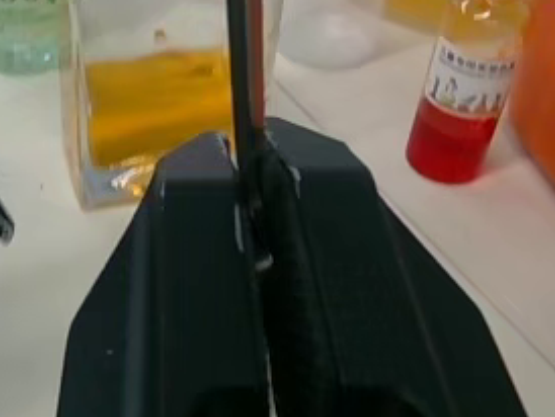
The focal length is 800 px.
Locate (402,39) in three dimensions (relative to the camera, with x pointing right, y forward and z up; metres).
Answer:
(0.079, 0.520, 0.110)

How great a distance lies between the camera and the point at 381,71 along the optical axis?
492mm

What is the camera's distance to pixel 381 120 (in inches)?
17.97

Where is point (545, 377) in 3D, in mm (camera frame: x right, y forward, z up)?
(104, 343, -65)

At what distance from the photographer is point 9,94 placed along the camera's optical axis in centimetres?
41.6

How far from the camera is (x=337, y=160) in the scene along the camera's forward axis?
3.15 inches

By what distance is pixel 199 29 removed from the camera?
33.5 cm

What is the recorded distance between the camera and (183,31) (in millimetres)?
333

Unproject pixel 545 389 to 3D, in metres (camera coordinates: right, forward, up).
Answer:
(0.103, 0.339, -0.069)

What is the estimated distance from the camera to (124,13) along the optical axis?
12.75 inches

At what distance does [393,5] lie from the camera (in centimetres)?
51.8

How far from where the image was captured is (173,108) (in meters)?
0.354
